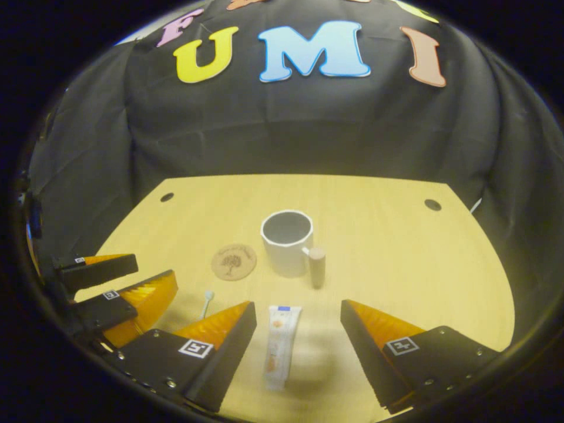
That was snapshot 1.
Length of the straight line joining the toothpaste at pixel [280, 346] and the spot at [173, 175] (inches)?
32.8 inches
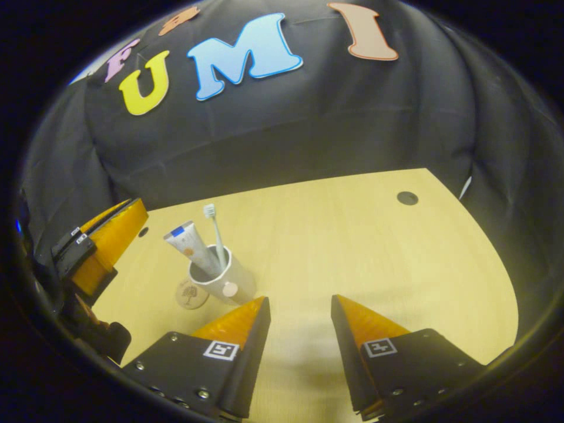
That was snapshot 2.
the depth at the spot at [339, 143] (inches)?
19.7 inches
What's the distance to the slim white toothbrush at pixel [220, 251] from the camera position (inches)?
10.4 inches
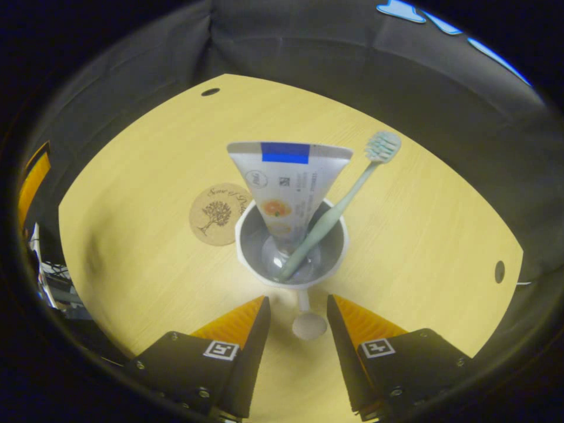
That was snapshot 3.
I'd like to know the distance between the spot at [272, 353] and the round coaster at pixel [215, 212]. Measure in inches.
8.9 inches
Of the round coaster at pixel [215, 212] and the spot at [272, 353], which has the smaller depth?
the spot at [272, 353]
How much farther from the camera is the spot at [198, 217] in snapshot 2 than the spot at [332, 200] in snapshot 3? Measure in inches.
11.4 inches
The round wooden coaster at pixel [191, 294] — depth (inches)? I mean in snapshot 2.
12.6 inches
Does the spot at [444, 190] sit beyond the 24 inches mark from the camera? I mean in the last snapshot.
no
